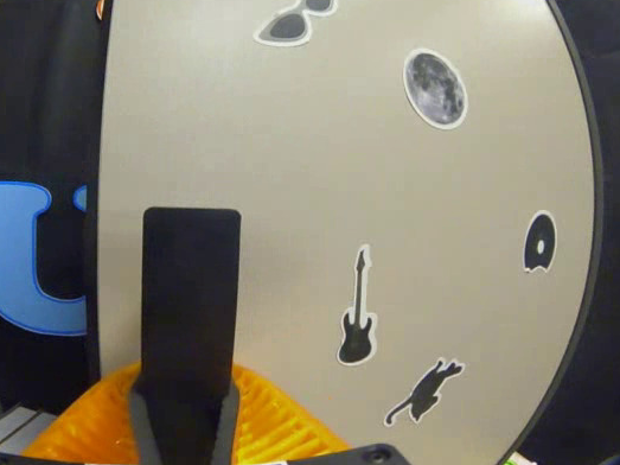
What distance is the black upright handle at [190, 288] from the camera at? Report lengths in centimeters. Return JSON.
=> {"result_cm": 11.7}
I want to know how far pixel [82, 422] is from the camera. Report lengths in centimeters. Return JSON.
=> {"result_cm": 9.0}
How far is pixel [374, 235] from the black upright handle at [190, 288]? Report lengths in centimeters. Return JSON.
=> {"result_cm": 10.4}
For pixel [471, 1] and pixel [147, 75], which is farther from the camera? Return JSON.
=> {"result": "pixel [471, 1]"}
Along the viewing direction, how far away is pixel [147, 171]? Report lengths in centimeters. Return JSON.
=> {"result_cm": 15.2}
